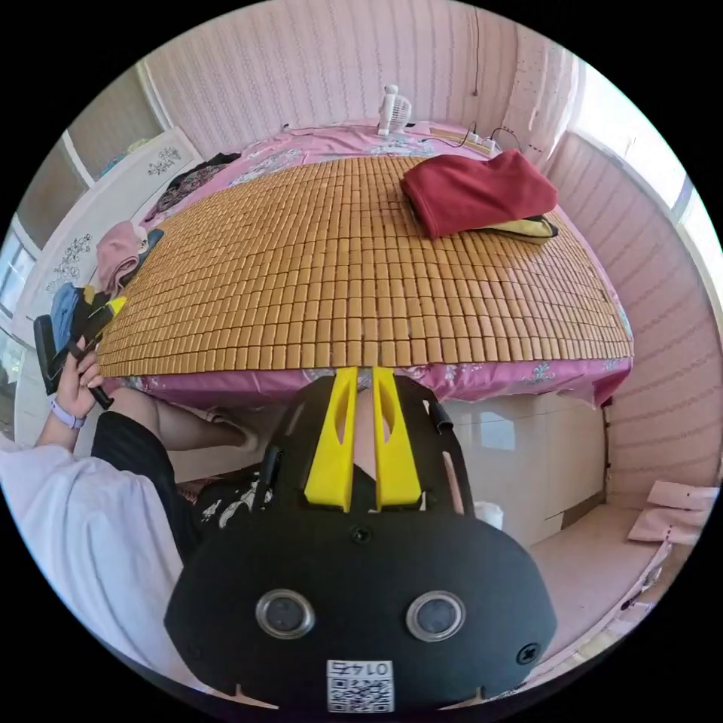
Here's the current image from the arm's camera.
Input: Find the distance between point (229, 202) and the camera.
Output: 21 inches
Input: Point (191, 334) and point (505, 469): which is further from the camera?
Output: point (505, 469)
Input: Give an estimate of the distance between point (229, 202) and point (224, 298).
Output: 21 inches
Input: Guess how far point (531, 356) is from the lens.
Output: 11 inches
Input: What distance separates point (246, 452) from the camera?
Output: 32 inches
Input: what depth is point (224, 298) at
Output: 14 inches
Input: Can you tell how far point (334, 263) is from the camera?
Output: 14 inches
